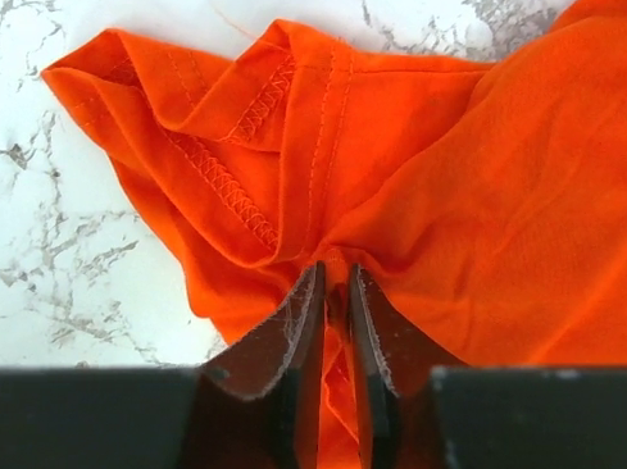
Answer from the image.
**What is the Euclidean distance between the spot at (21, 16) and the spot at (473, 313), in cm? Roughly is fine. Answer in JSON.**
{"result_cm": 18}

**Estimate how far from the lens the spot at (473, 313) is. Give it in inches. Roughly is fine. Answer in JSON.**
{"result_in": 6}

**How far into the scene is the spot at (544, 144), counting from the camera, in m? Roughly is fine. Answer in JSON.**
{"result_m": 0.14}

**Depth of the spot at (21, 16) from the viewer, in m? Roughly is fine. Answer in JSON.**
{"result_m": 0.17}

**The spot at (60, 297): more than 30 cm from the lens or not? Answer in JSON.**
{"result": false}

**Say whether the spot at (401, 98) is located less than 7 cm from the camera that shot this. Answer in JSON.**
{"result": false}

